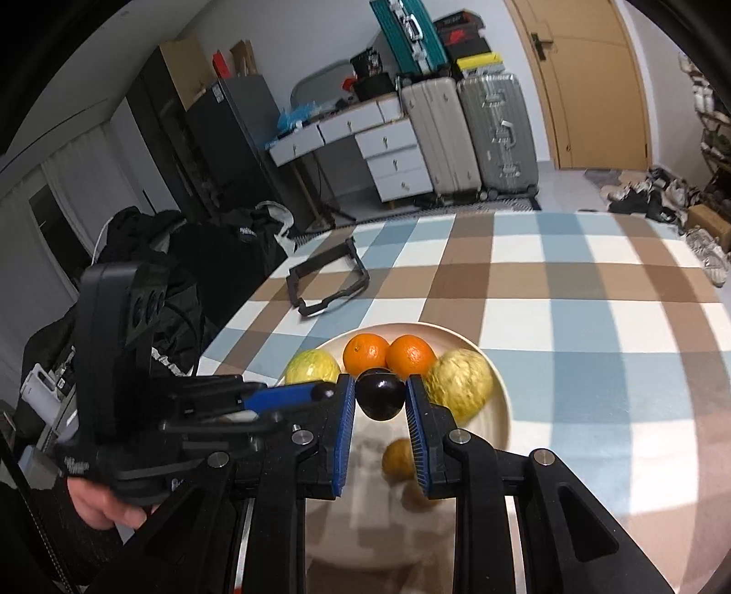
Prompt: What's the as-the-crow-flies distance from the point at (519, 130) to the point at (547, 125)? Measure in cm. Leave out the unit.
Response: 60.0

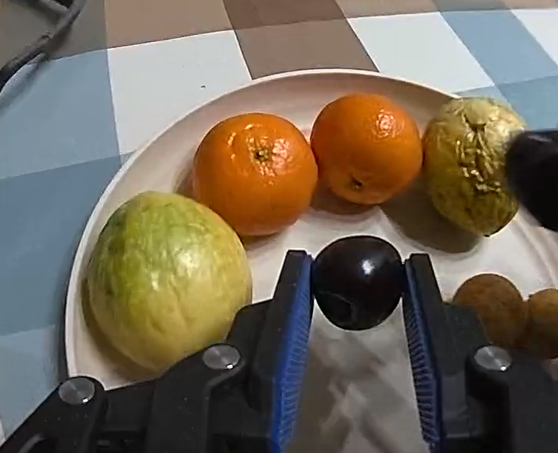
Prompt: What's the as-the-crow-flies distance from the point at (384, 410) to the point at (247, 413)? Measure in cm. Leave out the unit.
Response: 8.6

